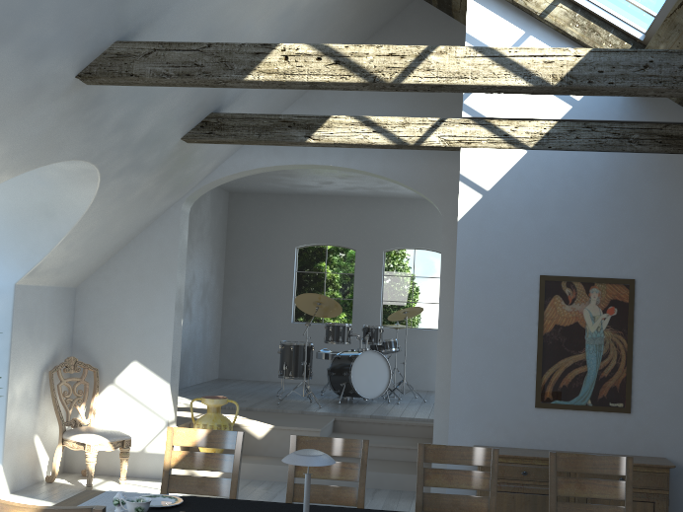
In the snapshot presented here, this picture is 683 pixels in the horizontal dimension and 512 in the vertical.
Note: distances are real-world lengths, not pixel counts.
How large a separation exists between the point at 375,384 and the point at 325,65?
6.62 metres

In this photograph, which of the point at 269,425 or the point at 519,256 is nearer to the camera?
the point at 519,256

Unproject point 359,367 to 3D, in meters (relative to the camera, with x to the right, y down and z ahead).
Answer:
(0.23, 1.42, 11.12)

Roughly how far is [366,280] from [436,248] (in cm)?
120

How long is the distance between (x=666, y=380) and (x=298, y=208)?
26.1 feet

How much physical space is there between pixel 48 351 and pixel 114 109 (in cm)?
306

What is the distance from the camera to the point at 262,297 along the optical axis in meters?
13.8

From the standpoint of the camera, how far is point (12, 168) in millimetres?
5900

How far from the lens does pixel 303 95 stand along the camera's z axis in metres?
8.58

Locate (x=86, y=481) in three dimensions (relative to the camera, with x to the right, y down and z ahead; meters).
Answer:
(-2.38, 2.12, 8.30)

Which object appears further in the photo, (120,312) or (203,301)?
(203,301)

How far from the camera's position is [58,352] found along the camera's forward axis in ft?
27.8

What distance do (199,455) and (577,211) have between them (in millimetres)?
3535

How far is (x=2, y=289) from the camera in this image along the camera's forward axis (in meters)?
7.66

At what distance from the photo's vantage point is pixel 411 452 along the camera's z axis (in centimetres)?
919

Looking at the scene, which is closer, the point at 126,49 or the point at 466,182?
the point at 126,49

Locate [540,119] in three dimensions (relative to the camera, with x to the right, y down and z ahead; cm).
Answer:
(161, -110, 702)

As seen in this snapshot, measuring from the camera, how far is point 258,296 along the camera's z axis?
13815mm

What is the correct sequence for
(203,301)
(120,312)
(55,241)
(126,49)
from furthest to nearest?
(203,301) → (120,312) → (55,241) → (126,49)

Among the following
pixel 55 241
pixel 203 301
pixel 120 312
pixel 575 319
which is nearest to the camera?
pixel 575 319

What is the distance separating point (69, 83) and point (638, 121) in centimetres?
428

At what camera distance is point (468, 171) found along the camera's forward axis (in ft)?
23.1

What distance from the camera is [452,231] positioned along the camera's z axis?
8289 millimetres
